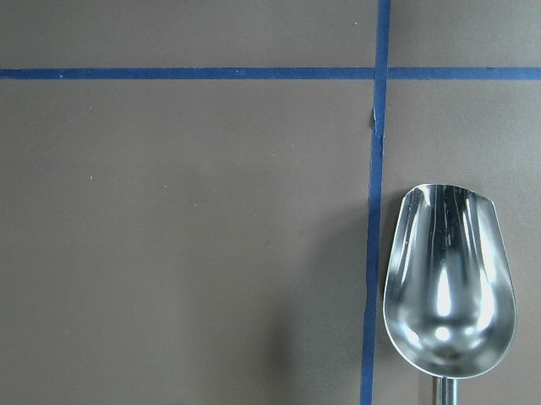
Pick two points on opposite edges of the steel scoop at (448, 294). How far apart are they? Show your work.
Actual size ≈ 9.9 cm
Edge pixels: (384, 294), (513, 294)
Apparent size = 513 - 384 = 129 px
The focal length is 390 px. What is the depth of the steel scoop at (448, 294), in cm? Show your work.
Depth = focal length × actual size / apparent size = 390 × 9.9 / 129 = 29.9 cm
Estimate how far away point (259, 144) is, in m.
0.341
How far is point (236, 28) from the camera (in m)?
0.337
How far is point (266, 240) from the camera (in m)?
0.345
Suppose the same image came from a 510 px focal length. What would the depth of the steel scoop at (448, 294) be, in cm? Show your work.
Depth = focal length × actual size / apparent size = 510 × 9.9 / 129 = 39.1 cm
